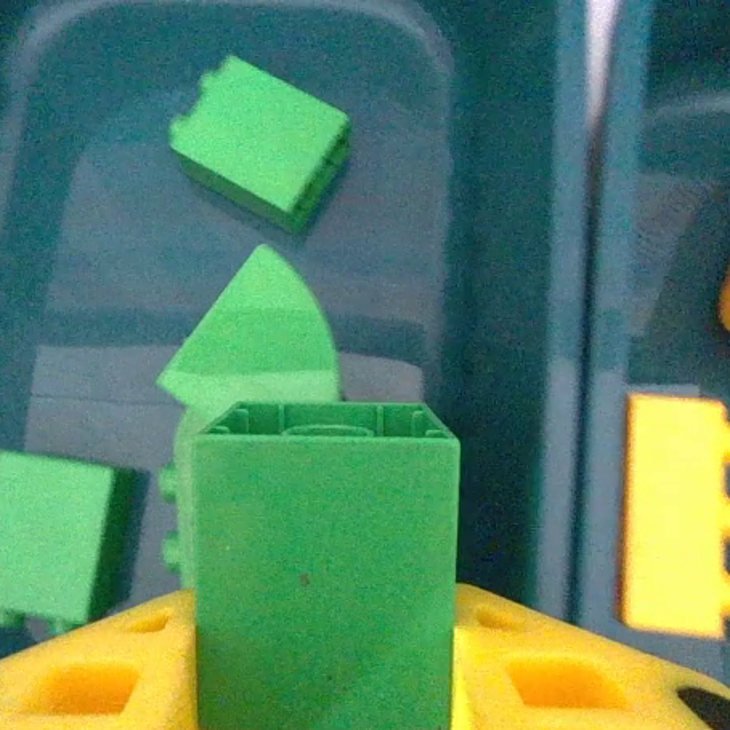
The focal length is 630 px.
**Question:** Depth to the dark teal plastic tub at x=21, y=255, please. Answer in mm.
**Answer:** 182 mm.

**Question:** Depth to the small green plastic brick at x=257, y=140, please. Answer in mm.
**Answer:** 168 mm.

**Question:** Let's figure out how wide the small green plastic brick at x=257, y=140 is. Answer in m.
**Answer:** 0.042 m.

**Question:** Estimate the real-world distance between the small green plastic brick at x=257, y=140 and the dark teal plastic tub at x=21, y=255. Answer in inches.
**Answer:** 3.0 in.

